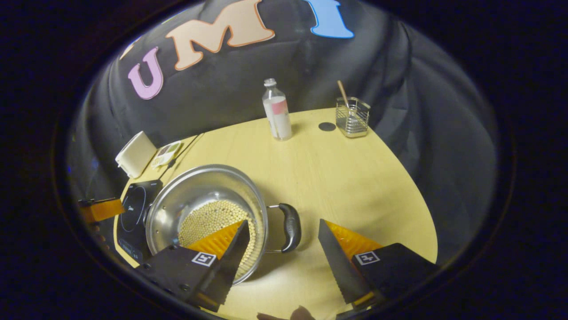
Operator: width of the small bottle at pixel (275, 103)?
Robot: Approx. 2.2 in.
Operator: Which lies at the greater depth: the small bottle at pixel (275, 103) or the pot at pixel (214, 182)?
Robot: The small bottle.
